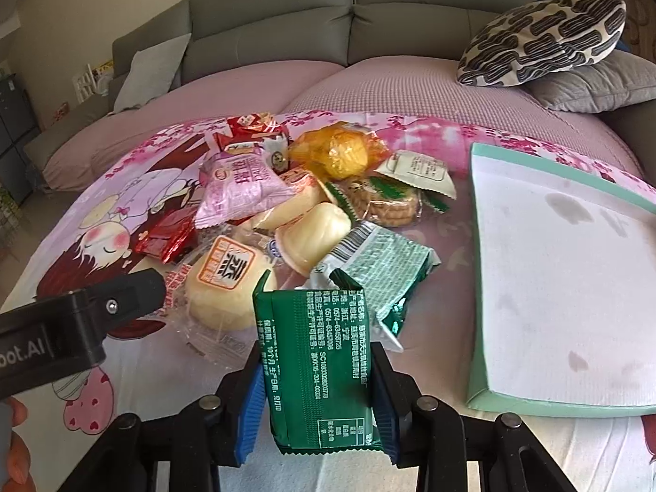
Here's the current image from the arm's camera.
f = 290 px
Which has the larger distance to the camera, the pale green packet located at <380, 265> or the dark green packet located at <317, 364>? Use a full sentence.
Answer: Depth comparison of the pale green packet located at <380, 265> and the dark green packet located at <317, 364>: the farther is the pale green packet.
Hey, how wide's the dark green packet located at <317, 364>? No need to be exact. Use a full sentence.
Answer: Measured across, the dark green packet located at <317, 364> comes to 38 millimeters.
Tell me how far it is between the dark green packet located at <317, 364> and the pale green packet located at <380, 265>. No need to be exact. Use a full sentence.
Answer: The dark green packet located at <317, 364> and the pale green packet located at <380, 265> sit about 80 millimeters from each other.
